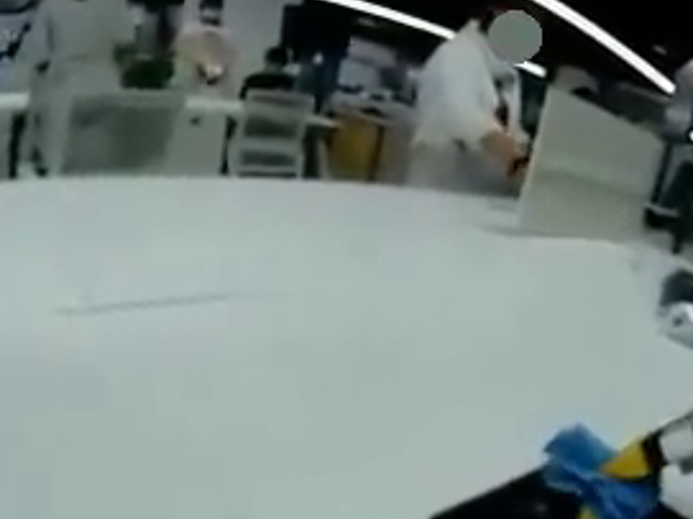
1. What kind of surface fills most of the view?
A smooth white tabletop
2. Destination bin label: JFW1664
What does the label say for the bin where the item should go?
The destination bin label is JFW1664.
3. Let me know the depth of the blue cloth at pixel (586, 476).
Its depth is about 384 mm.
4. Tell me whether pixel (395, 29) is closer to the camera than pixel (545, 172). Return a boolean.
False
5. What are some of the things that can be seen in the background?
People, chairs, desks, a plant and ceiling lights
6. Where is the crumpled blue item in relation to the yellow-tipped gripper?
Next to the gripper's yellow tip
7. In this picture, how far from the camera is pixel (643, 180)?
I'd say 1580 mm.
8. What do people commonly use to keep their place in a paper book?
A bookmark
